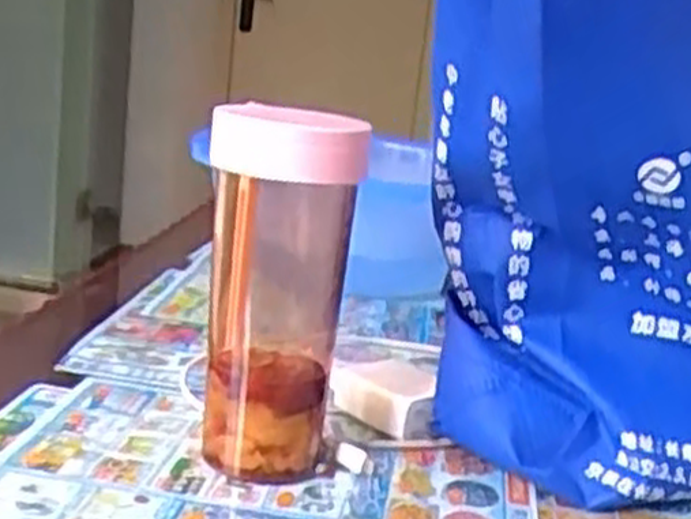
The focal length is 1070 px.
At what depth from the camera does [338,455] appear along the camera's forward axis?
0.608 m

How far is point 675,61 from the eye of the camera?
0.549 metres

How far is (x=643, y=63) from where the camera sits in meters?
0.545

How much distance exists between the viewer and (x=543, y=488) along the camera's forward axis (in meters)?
0.591

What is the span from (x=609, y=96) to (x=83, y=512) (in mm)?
337

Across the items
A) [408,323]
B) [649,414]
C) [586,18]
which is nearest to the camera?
[586,18]

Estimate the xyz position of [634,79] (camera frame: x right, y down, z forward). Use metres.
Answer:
(0.147, -0.091, 0.549)

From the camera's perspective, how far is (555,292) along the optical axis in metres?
0.640

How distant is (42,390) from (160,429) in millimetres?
92

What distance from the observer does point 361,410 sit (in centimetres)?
68.1

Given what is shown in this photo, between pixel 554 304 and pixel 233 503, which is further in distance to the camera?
pixel 554 304

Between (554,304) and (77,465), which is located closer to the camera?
(77,465)

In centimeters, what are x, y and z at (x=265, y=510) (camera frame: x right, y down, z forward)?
(-4.1, 12.9, 54.9)

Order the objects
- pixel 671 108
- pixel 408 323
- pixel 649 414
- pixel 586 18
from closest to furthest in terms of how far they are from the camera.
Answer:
pixel 586 18
pixel 671 108
pixel 649 414
pixel 408 323

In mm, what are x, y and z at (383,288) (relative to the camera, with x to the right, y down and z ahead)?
(34, 26, 964)

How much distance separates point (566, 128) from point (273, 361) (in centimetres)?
20.2

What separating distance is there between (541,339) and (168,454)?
231mm

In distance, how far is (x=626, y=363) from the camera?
63.8 cm

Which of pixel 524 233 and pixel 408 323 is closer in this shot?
pixel 524 233

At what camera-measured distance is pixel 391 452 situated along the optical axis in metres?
0.633

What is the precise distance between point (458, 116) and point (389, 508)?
8.54 inches

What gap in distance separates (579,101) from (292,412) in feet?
0.727

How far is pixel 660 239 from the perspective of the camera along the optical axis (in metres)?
0.576
